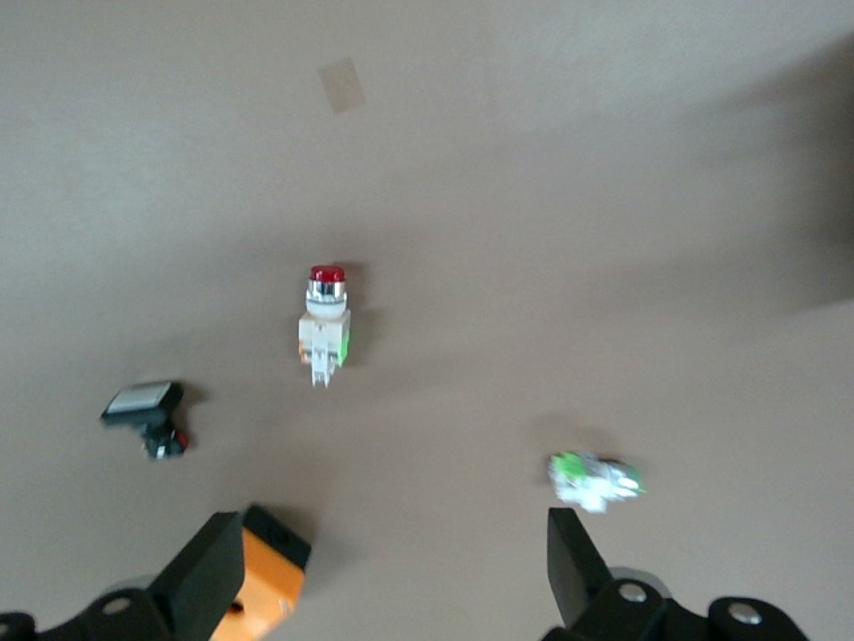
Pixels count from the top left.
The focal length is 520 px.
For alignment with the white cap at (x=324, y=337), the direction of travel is left.
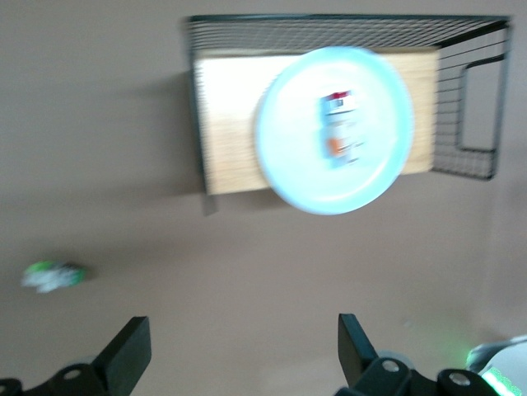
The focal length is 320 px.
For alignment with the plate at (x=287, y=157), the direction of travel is right.
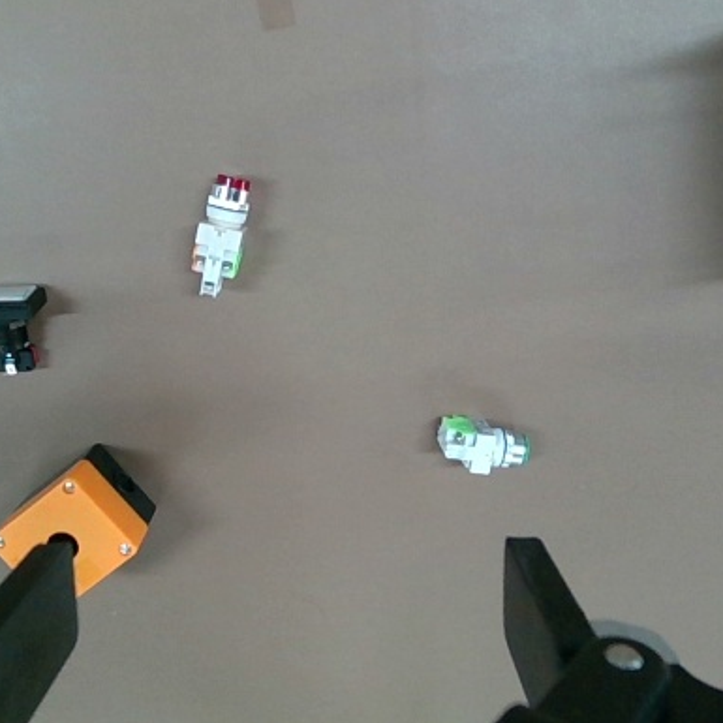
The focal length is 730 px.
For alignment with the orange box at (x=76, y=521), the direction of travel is left.
